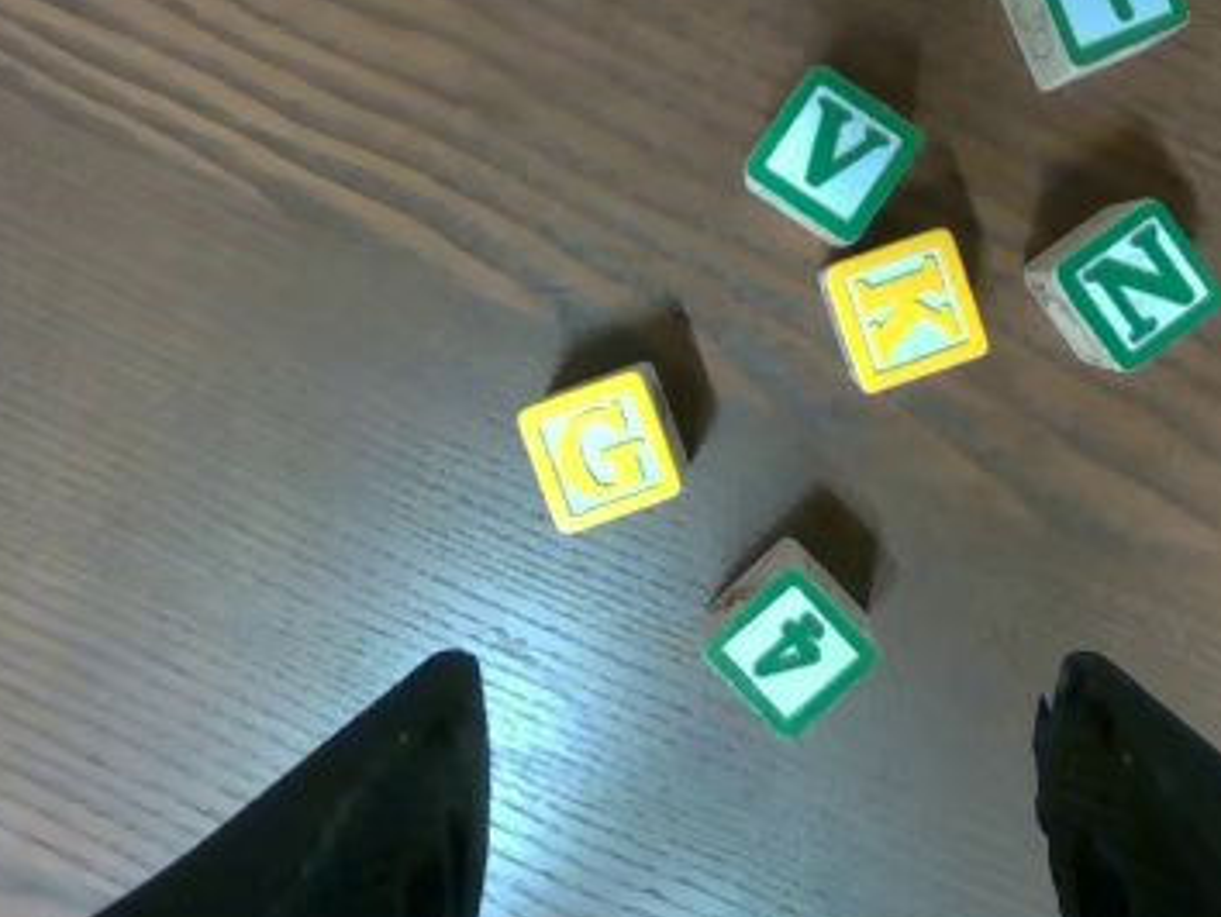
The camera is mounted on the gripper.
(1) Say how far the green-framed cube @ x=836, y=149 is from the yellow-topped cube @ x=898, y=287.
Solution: Around 1.3 inches
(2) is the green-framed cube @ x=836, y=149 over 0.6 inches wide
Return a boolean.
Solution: True
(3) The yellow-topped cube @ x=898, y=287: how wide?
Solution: Around 1.2 inches
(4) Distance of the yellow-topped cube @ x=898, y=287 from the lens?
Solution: Around 9.9 inches
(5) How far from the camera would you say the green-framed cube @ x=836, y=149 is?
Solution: Around 9.9 inches
